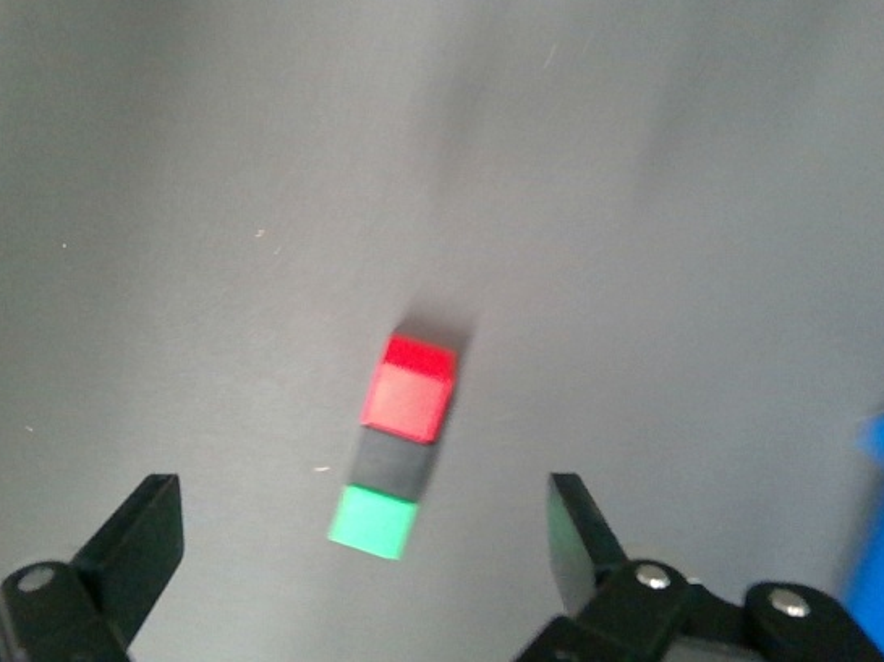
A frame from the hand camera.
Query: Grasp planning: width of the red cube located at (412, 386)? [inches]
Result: 1.5 in
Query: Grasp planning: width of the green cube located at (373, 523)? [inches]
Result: 1.5 in
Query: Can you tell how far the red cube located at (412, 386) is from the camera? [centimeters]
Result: 30.2 cm
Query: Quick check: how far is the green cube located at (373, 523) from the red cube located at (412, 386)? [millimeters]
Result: 84 mm
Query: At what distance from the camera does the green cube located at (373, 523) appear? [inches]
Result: 12.9 in
